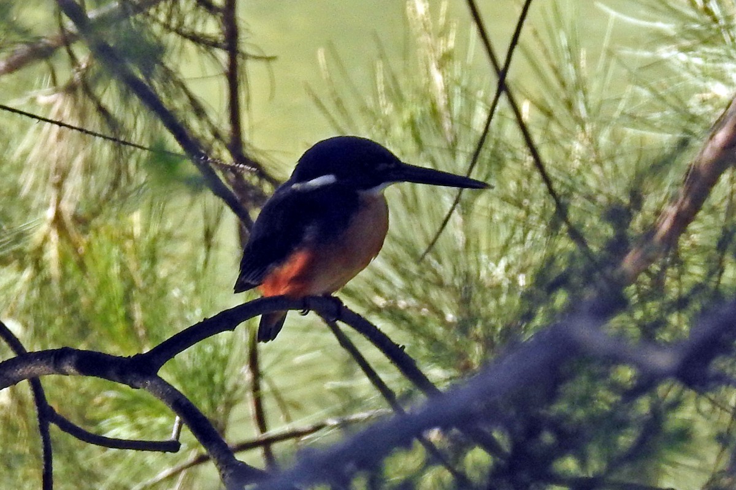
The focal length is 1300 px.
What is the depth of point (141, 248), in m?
0.604
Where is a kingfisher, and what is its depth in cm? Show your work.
Pixel: (327, 222)
Edges: (236, 292), (395, 155)
Span in pixels = √((395 − 236)² + (292 − 155)²) = 210 px
Real span ≈ 9.4 cm
Distance = focal length × real span / span in pixels = 1300 × 9.4 / 210 = 58.2 cm
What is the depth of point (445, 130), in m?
0.604
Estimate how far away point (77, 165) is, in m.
0.591
